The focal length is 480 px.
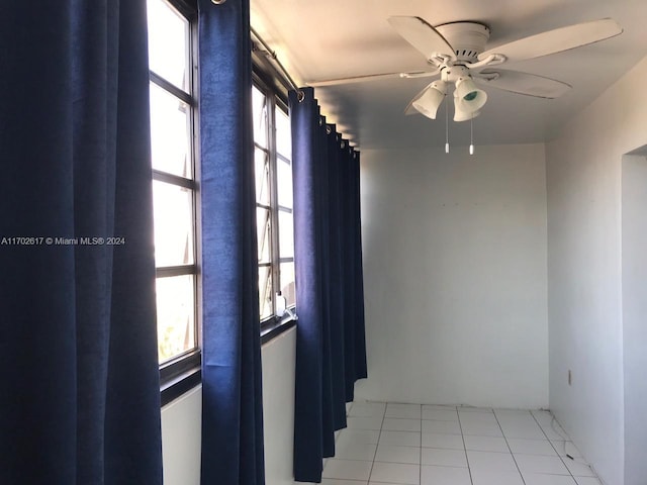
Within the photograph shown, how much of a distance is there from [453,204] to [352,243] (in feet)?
3.88

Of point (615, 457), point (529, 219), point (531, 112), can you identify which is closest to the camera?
point (615, 457)

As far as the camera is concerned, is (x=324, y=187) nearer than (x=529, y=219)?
Yes

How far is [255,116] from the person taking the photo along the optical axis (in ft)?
8.15

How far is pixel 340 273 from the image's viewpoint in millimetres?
3246

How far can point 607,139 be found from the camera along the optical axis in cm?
290

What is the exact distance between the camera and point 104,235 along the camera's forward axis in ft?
2.66

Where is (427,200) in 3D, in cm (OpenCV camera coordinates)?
(97, -39, 450)

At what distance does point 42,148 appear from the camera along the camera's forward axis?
67 centimetres

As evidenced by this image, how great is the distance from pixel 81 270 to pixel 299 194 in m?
1.83

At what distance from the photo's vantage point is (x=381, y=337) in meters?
4.56

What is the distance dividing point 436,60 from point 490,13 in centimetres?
28

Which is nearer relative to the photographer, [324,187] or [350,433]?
[324,187]

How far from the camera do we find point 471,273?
4.43 metres

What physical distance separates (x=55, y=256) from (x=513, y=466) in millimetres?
3325

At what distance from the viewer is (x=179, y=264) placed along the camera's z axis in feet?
5.28

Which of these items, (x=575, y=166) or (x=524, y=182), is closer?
(x=575, y=166)

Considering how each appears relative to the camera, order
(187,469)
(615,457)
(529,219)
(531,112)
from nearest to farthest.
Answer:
1. (187,469)
2. (615,457)
3. (531,112)
4. (529,219)

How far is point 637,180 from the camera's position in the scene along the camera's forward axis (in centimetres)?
270

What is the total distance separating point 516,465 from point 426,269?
1818mm

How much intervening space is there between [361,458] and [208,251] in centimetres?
246

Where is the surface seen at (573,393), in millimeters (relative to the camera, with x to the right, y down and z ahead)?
(1854, 1120, 3570)

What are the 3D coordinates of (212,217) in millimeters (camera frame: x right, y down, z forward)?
(-339, -76, 1478)
